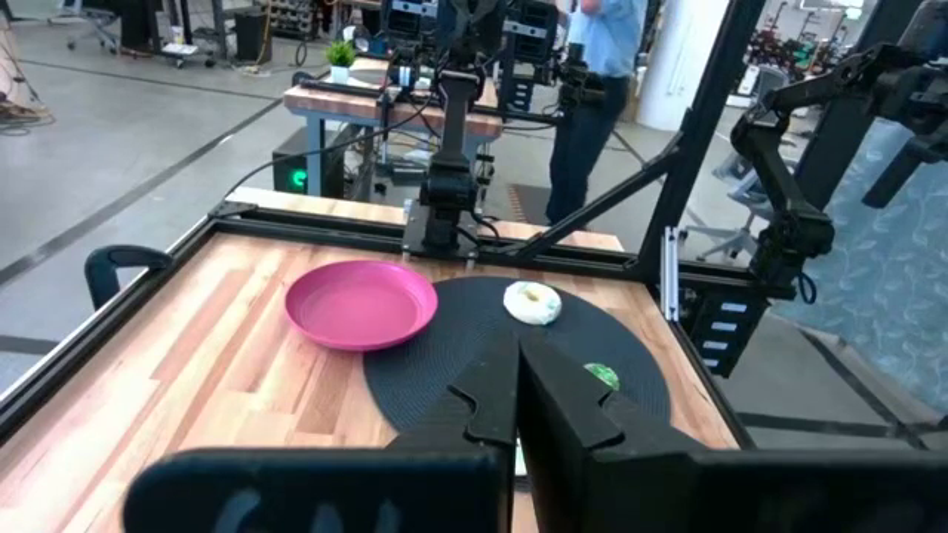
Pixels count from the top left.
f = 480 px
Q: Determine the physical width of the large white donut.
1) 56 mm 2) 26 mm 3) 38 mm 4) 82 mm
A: 4
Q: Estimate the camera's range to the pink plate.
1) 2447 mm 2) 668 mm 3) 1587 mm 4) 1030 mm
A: 2
